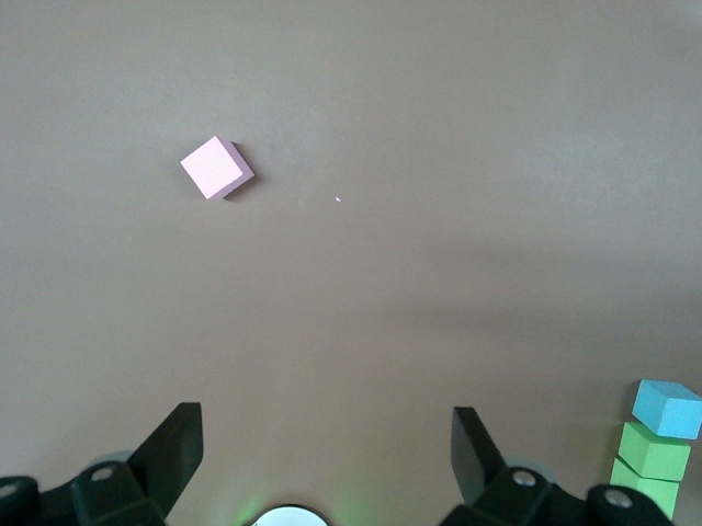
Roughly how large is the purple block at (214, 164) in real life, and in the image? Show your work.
Actual size ≈ 6.9 cm
Opposite edges: (201, 145), (233, 190)
Apparent size = sqrt((233 - 201)^2 + (190 - 145)^2) = 55 px
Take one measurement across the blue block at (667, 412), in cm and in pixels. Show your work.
Actual size ≈ 8.1 cm
Opposite edges: (665, 436), (671, 383)
Apparent size = sqrt((671 - 665)^2 + (436 - 383)^2) = 53 px
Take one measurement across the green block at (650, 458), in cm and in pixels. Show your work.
Actual size ≈ 6.4 cm
Opposite edges: (646, 476), (657, 436)
Apparent size = sqrt((657 - 646)^2 + (476 - 436)^2) = 41 px
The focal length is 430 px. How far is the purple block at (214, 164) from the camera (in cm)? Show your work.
Distance from the camera = focal length * actual size / apparent size = 430 * 6.9 / 55 = 53.9 cm
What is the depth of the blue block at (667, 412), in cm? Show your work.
Distance from the camera = focal length * actual size / apparent size = 430 * 8.1 / 53 = 65.7 cm
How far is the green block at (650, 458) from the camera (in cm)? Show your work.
Distance from the camera = focal length * actual size / apparent size = 430 * 6.4 / 41 = 67.1 cm
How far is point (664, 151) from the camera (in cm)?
59.8
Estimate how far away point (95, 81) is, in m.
0.598
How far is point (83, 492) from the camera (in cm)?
9.8
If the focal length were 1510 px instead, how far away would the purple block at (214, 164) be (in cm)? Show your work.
Distance from the camera = focal length * actual size / apparent size = 1510 * 6.9 / 55 = 189.4 cm
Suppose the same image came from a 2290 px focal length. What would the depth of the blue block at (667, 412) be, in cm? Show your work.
Distance from the camera = focal length * actual size / apparent size = 2290 * 8.1 / 53 = 350.0 cm
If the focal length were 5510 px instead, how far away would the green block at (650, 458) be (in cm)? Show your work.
Distance from the camera = focal length * actual size / apparent size = 5510 * 6.4 / 41 = 860.1 cm
